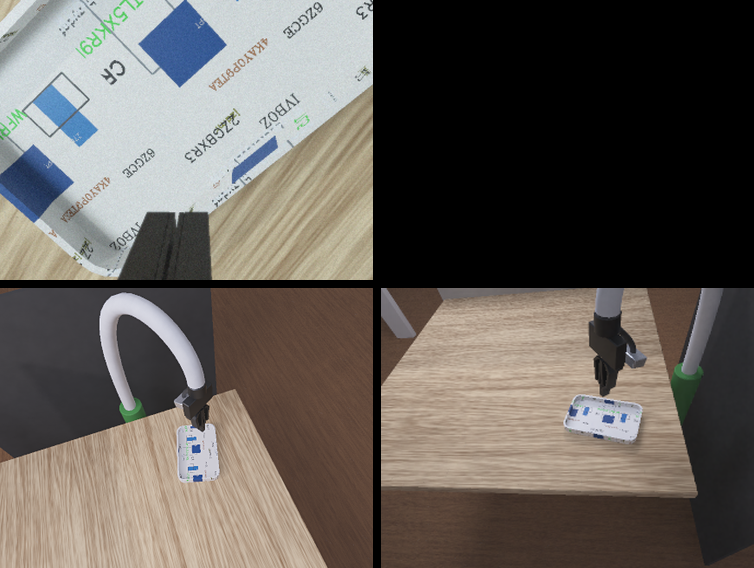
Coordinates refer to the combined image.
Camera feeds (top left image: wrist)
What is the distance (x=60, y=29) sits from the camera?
22.2cm

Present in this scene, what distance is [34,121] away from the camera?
243 mm

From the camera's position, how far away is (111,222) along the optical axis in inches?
10.29

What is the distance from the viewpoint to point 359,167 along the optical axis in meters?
0.235

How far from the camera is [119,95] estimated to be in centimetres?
23.1

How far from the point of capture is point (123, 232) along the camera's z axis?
0.263 meters

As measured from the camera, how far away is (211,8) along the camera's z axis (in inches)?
8.21

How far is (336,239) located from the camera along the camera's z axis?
25.3cm
